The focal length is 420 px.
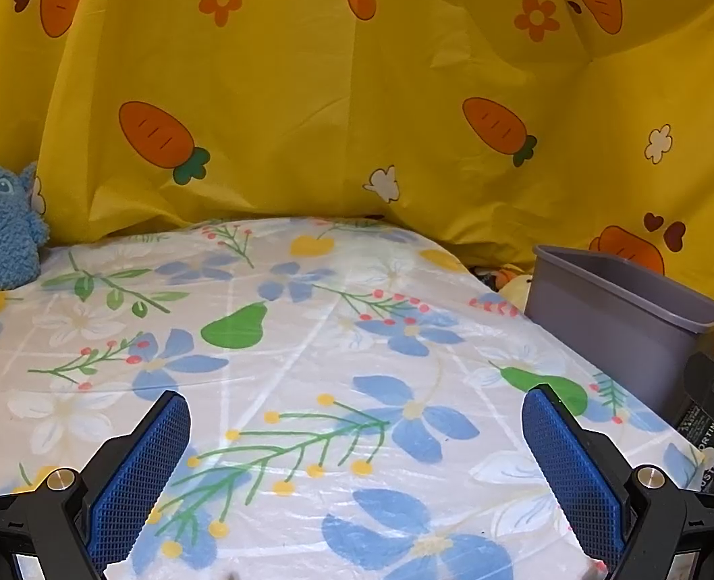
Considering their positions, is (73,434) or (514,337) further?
(514,337)

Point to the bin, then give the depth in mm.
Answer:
(623, 315), 332 mm

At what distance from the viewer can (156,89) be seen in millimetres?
500

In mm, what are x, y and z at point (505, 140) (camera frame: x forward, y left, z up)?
(672, -267, 268)

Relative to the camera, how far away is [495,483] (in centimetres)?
23.8

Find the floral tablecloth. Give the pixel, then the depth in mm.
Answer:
[293,362], 342 mm

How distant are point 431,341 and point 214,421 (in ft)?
0.715

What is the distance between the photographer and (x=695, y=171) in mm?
458

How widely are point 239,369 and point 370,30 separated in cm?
44.7

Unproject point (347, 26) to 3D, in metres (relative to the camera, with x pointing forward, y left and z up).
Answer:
(0.450, 0.012, 0.337)

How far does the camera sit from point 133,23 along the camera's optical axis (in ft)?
1.403

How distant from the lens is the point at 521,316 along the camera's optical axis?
448 millimetres

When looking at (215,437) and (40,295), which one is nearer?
(215,437)

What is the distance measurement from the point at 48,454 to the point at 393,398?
0.263 meters

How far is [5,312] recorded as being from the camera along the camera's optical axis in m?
0.337

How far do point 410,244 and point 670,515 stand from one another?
21.45 inches

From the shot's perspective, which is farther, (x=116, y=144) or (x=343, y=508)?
(x=116, y=144)

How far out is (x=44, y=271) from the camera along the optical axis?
429mm

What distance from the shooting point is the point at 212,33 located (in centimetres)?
48.8
